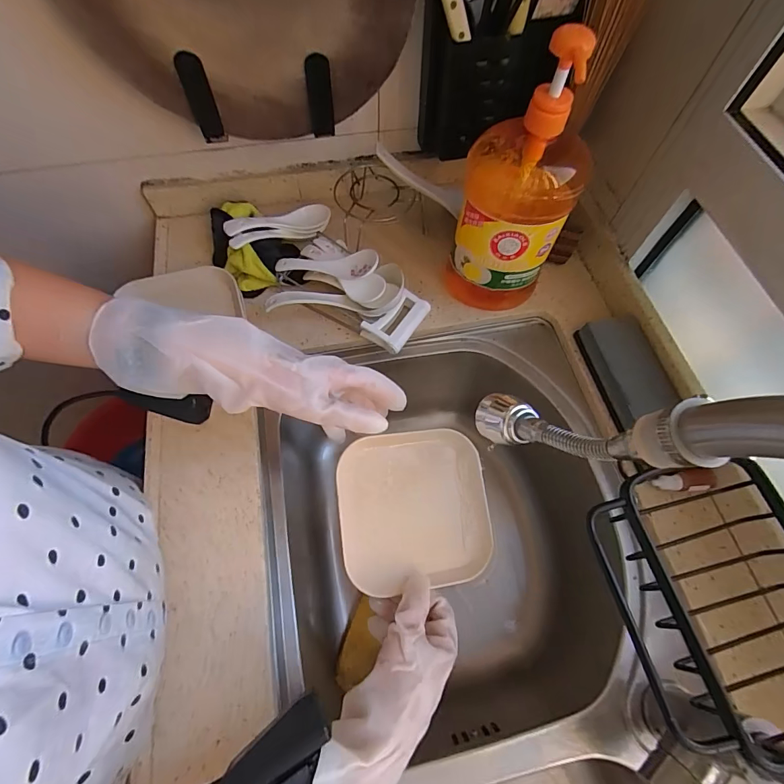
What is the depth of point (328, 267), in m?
0.481
